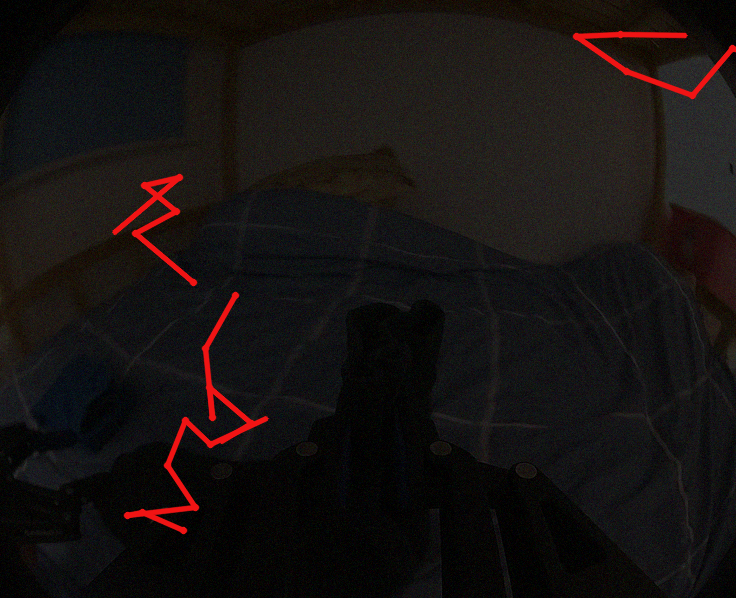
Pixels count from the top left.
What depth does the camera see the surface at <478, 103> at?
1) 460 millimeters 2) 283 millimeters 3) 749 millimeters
3) 749 millimeters
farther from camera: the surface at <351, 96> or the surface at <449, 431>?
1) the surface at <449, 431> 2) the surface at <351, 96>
2) the surface at <351, 96>
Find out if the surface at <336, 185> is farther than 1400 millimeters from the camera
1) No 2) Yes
1) No
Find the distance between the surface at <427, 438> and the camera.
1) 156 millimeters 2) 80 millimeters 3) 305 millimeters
2) 80 millimeters
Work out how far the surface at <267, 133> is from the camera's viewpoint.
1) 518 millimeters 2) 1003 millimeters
2) 1003 millimeters
